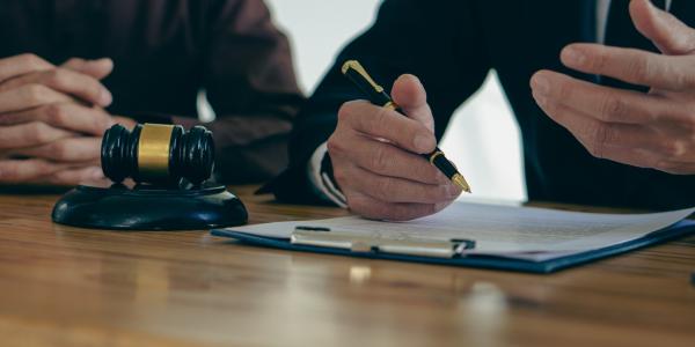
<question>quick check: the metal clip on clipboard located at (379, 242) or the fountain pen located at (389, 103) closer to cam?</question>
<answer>The metal clip on clipboard.</answer>
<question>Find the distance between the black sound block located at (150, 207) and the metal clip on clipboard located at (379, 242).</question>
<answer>151 millimeters.</answer>
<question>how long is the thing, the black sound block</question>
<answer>109 millimeters.</answer>
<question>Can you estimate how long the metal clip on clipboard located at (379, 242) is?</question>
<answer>94 millimeters.</answer>
